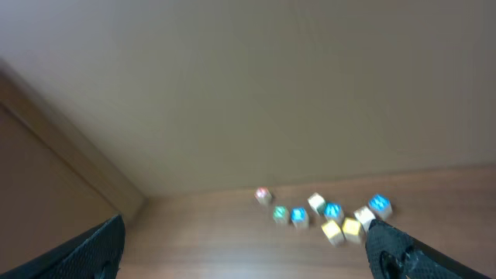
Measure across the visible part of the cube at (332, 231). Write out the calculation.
True span ≈ 4.9 cm
Edges: (327, 221), (338, 243)
Span in pixels = √((338 − 327)² + (243 − 221)²) = 25 px
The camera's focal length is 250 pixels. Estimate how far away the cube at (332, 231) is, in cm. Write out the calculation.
Distance = focal length × true span ÷ span in pixels = 250 × 4.9 ÷ 25 = 49.0 cm
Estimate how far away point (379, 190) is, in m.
0.579
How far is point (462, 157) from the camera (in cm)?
51.7
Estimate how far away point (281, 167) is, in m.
0.700
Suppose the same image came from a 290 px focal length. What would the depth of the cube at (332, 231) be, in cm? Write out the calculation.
Distance = focal length × true span ÷ span in pixels = 290 × 4.9 ÷ 25 = 56.8 cm
